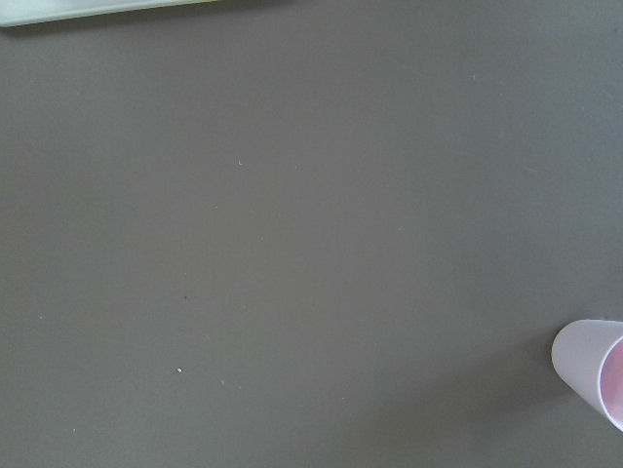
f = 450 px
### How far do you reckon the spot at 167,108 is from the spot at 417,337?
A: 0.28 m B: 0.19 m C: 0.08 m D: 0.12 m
A: 0.28 m

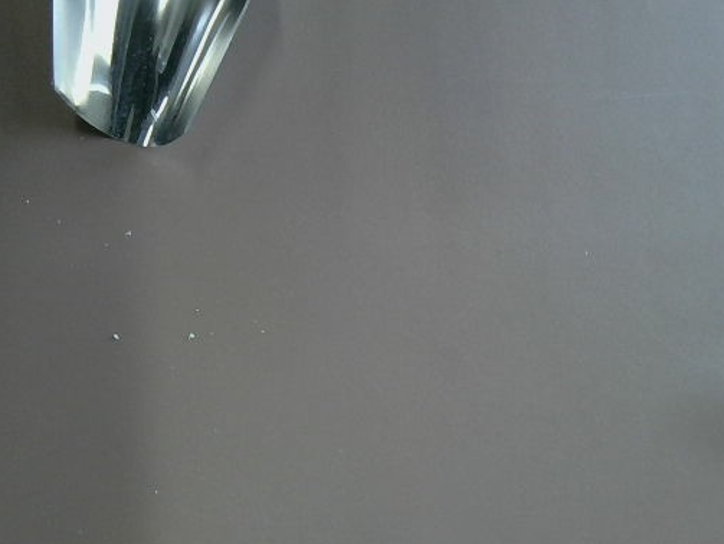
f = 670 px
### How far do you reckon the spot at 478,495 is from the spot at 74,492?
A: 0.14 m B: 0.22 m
B: 0.22 m

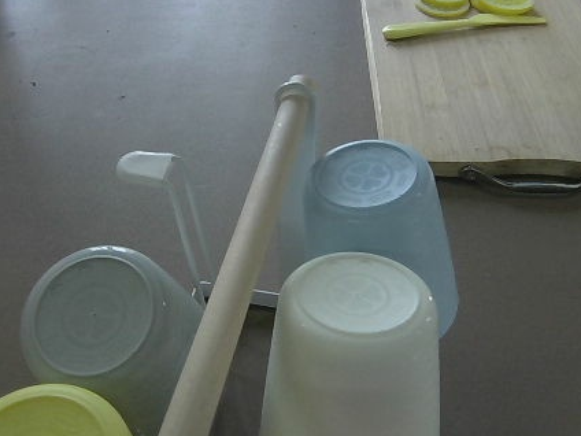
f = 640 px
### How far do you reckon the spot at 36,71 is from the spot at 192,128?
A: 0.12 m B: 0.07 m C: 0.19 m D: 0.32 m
C: 0.19 m

